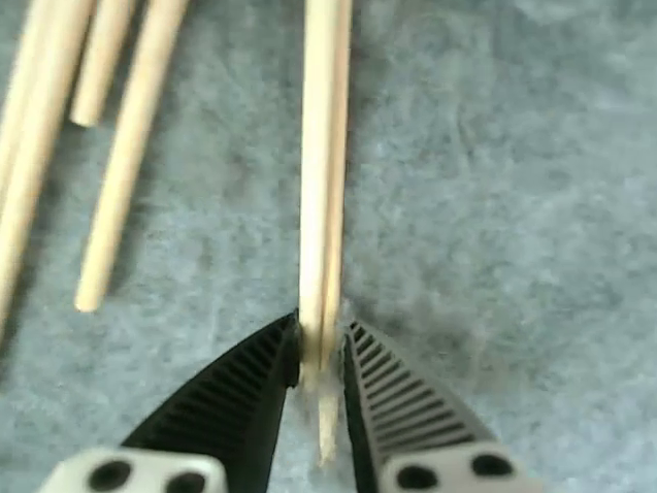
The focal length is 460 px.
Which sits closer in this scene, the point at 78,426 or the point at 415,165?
the point at 415,165

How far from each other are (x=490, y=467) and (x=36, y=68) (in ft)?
0.34

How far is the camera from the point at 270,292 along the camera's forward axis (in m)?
0.12

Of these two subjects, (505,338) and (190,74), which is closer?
(190,74)

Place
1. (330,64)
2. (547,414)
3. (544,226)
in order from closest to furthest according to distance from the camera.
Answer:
(330,64), (544,226), (547,414)

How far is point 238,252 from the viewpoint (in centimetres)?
10.9

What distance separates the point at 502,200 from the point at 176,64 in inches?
3.03

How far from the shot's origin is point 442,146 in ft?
0.34

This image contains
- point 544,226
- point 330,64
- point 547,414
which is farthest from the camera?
point 547,414

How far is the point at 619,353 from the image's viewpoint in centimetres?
13.7

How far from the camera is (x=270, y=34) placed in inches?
3.50

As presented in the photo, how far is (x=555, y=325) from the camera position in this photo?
130 mm

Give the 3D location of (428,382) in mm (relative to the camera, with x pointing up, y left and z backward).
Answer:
(-28, -21, -97)

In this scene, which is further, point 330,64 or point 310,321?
point 310,321

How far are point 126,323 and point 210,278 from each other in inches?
0.95

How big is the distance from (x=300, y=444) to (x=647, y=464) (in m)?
0.13

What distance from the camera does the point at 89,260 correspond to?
10.3 centimetres

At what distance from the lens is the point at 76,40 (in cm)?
8.4

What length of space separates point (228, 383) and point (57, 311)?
0.154ft

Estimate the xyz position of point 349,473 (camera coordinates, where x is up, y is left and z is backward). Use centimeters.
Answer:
(-7.2, -0.7, -14.8)

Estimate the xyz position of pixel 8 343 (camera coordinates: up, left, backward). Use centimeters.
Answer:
(-2.4, 7.7, -11.3)

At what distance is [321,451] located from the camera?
142 mm
